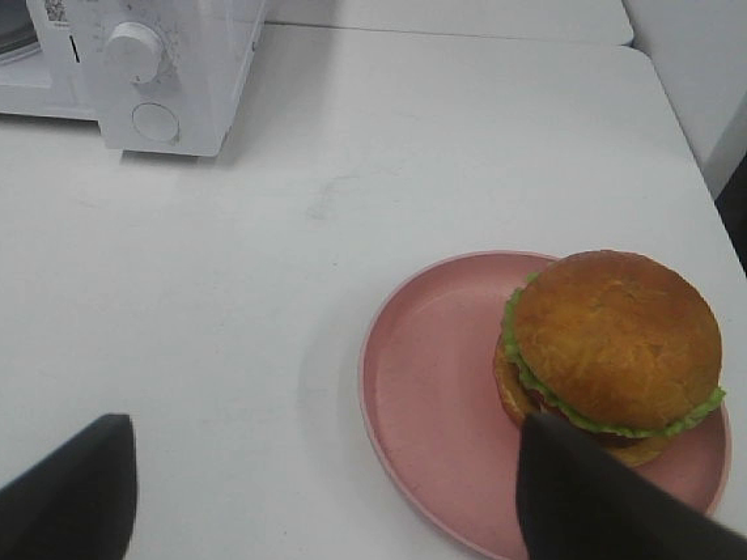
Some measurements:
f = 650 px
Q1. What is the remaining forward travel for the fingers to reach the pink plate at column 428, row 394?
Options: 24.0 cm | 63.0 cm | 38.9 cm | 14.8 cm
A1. 24.0 cm

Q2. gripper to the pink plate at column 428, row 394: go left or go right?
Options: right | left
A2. right

